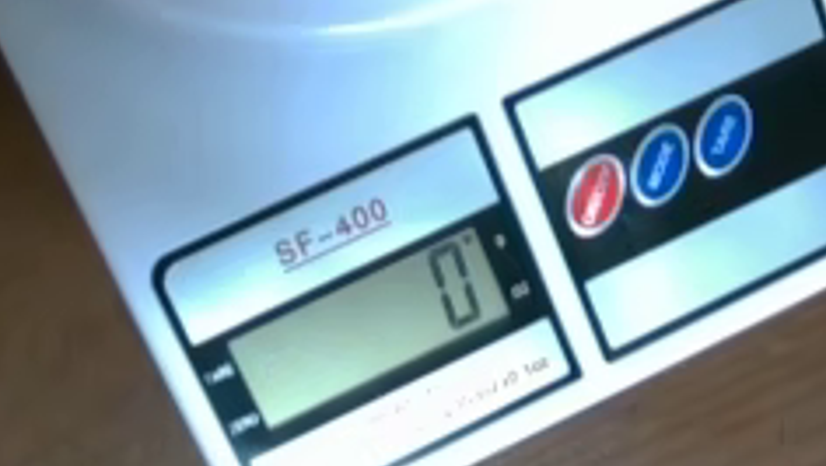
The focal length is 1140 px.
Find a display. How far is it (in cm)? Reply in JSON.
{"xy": [428, 299], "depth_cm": 21.8}
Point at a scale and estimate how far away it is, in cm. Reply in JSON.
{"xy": [467, 169], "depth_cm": 21.5}
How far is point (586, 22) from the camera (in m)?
0.215
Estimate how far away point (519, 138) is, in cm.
21.6
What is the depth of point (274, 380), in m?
0.215
